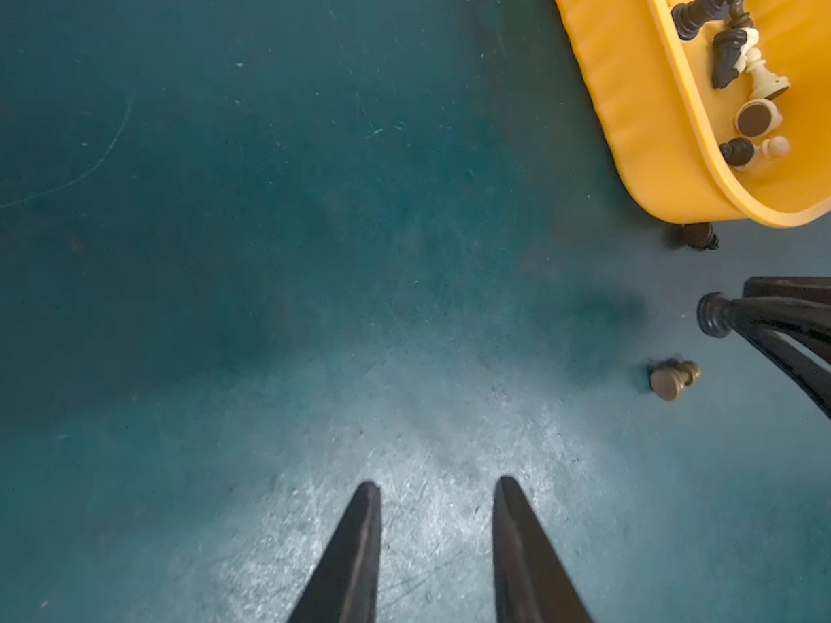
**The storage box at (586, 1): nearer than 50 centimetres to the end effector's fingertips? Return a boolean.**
true

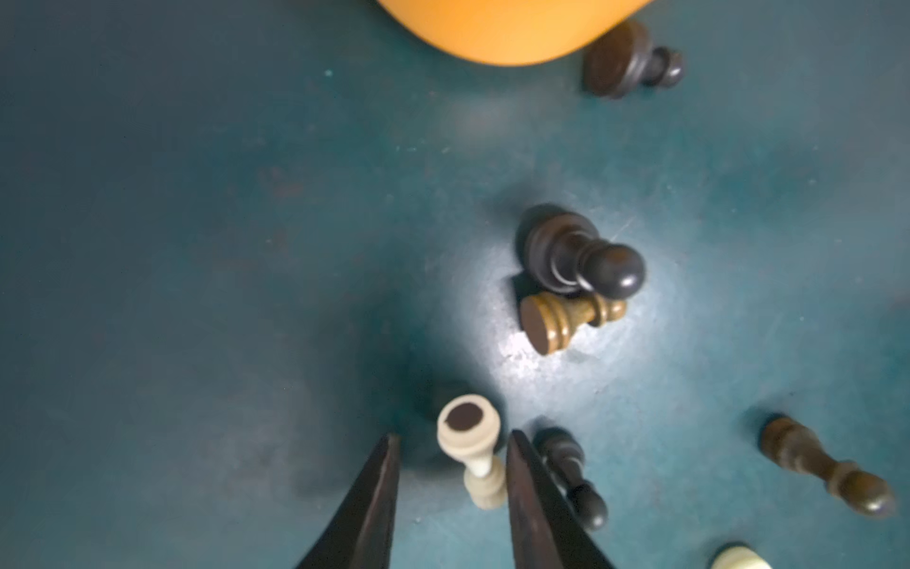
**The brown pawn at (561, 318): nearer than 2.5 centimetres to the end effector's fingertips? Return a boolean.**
false

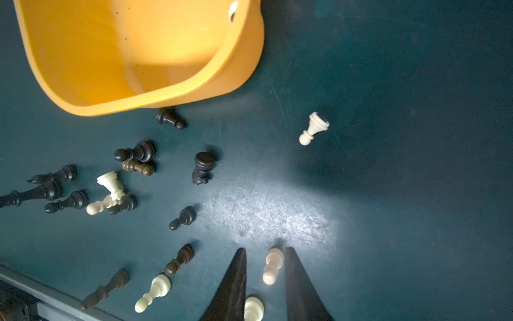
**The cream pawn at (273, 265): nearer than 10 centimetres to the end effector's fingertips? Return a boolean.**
true

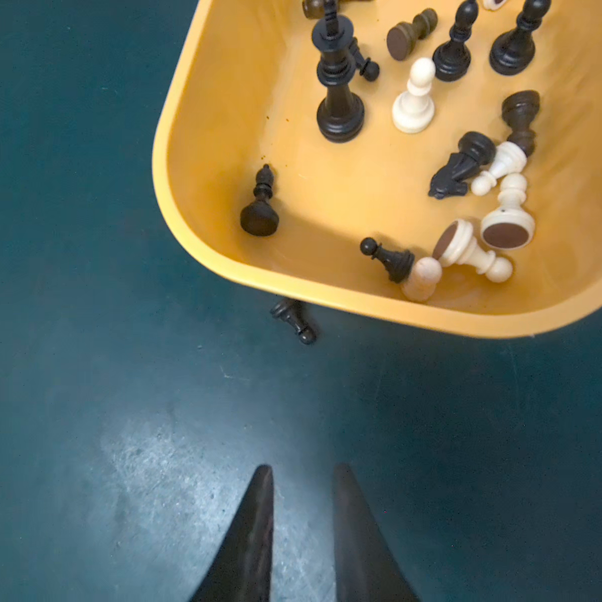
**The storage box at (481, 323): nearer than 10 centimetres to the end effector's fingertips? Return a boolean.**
true

